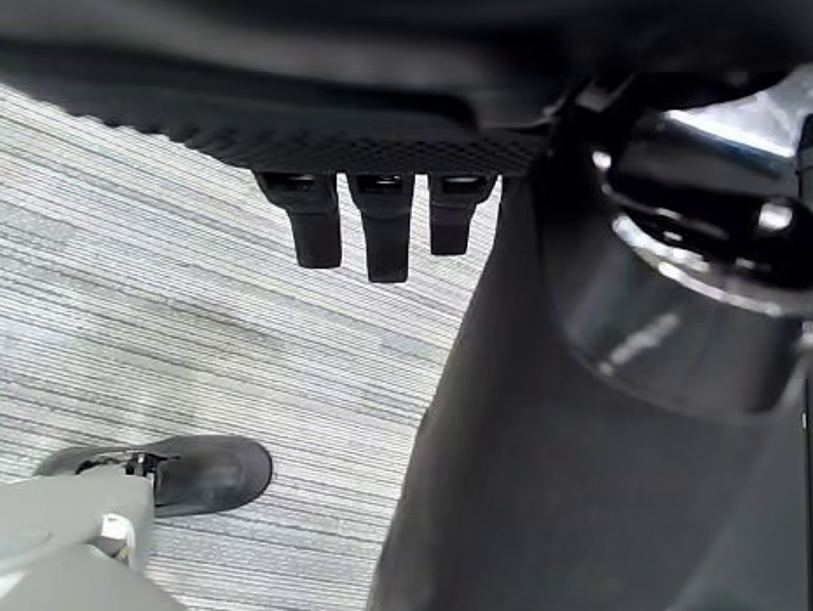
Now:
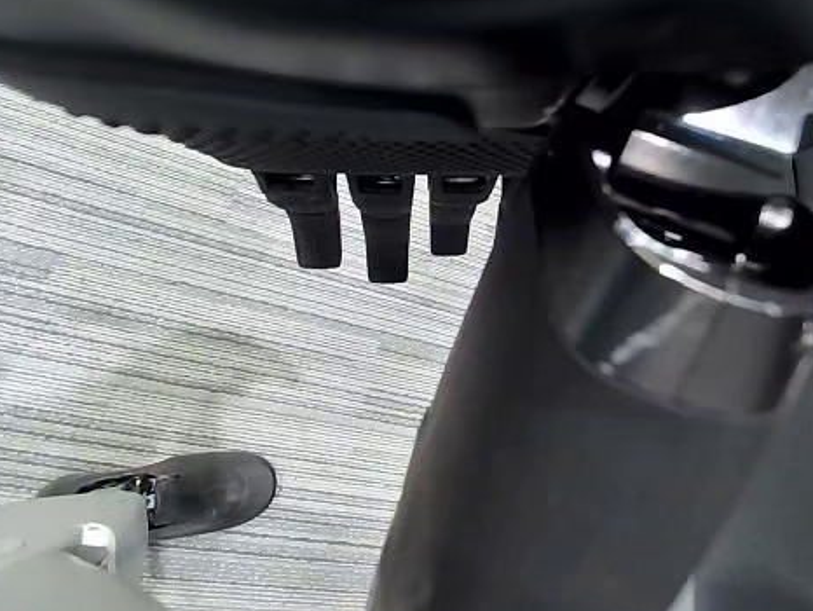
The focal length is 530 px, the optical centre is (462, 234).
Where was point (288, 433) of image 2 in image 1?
[287, 422]
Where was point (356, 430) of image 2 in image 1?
[354, 424]
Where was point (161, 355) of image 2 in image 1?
[168, 335]
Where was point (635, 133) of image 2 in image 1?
moved
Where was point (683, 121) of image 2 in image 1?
moved
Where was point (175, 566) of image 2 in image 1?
[168, 544]
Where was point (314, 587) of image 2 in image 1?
[301, 575]
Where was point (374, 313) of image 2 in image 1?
[377, 309]
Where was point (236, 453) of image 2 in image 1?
[236, 438]
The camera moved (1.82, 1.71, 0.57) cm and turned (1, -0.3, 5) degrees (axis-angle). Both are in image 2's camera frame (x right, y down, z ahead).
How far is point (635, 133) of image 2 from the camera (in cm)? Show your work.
Same point in image 1: it moved, so can't triangulate
Depth ≈ 7.0 cm
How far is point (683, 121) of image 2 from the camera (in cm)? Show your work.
Same point in image 1: it moved, so can't triangulate
Depth ≈ 6.9 cm
